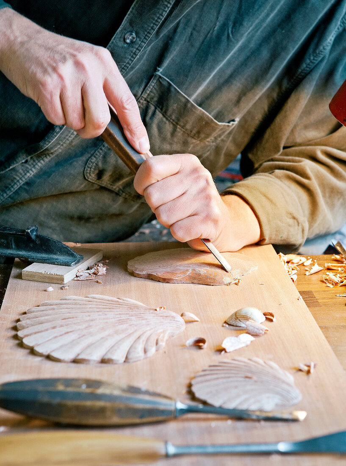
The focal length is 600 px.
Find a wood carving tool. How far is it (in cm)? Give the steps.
Position in the image: (136, 162)
Edges: (109, 107), (229, 270)
Span in the image = √((229 − 109)² + (270 − 107)²) = 202 px
True span ≈ 21.1 cm
Depth = focal length × true span / span in the image = 600 × 21.1 / 202 = 62.7 cm
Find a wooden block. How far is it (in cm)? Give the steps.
Position in the image: (60, 270)
Edges: (23, 279), (102, 255)
Span in the image = √((102 − 23)² + (279 − 255)²) = 83 px
True span ≈ 8.6 cm
Depth = focal length × true span / span in the image = 600 × 8.6 / 83 = 62.2 cm
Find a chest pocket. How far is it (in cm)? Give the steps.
Position in the image: (164, 136)
Edges: (87, 178), (235, 119)
Span in the image = √((235 − 87)² + (178 − 119)²) = 159 px
True span ≈ 20.2 cm
Depth = focal length × true span / span in the image = 600 × 20.2 / 159 = 76.2 cm
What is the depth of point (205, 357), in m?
0.515
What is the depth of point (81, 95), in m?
0.601
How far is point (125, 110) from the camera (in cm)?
61.4
